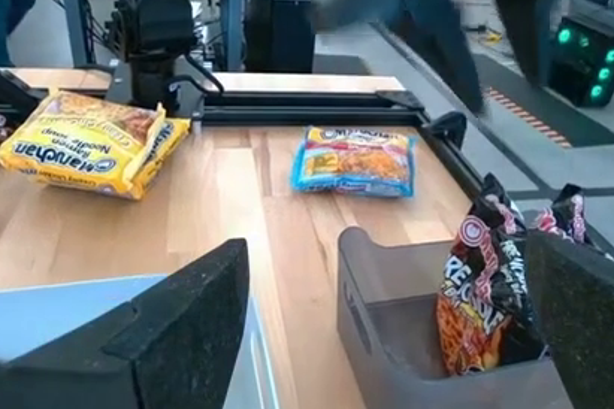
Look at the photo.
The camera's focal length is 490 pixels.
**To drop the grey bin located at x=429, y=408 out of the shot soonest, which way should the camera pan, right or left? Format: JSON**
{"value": "left"}

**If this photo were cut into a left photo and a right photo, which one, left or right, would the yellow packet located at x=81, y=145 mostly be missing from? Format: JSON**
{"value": "right"}

